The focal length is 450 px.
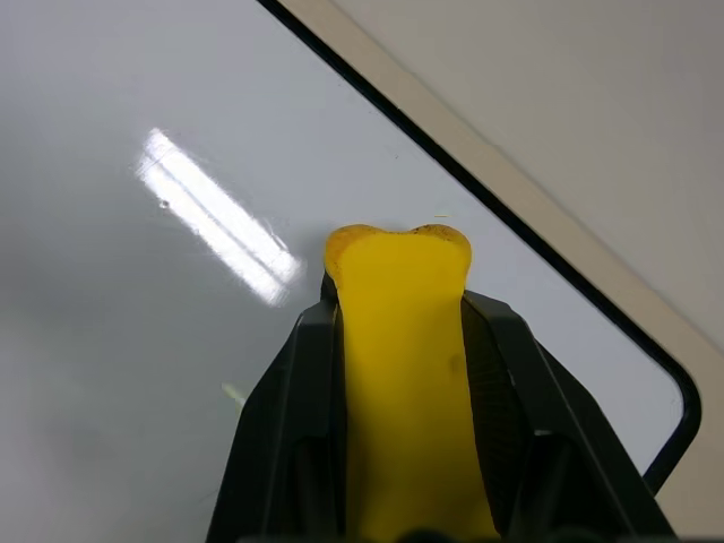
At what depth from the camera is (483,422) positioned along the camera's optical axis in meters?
0.080

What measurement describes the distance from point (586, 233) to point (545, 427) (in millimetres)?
86

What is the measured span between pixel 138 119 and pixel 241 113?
0.096ft

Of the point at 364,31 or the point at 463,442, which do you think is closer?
the point at 463,442

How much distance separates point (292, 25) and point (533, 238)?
0.314 ft

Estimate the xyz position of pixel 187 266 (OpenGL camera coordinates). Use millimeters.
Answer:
(-45, 1, -120)

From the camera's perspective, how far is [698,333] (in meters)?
0.126

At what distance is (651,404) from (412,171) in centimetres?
9.0

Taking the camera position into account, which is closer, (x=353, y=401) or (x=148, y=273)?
(x=353, y=401)

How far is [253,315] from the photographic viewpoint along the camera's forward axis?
11.9 cm

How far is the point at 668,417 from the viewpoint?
0.116 meters

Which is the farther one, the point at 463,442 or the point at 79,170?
the point at 79,170

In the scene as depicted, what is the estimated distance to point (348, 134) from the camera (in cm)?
12.9

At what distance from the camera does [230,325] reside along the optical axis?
11.8 centimetres

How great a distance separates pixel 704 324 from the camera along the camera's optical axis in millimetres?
128

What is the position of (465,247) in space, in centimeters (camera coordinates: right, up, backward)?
(2.5, 0.5, -10.1)

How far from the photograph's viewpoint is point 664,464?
0.113m

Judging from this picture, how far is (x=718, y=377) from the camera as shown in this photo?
12.3cm

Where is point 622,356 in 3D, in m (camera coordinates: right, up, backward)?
(0.072, -0.023, -0.119)
